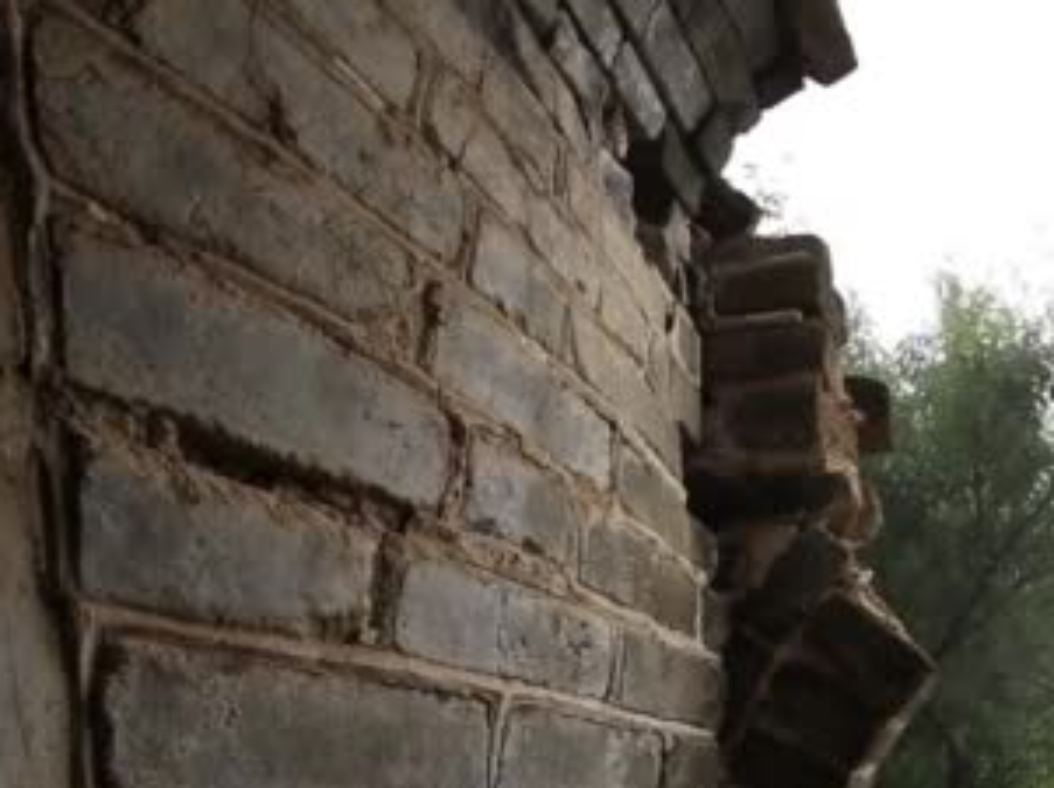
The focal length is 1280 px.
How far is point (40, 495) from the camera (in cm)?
84.8
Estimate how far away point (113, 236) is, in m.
0.91
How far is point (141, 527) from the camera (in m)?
0.91
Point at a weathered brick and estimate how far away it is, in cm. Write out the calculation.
Pixel: (243, 372)
Edges: (64, 285), (446, 467)
Size in pixels = sqrt((446 - 64)^2 + (467 - 285)^2) = 423 px
Actual size: about 33.0 cm
Distance = focal length * actual size / size in pixels = 1280 * 33.0 / 423 = 99.9 cm
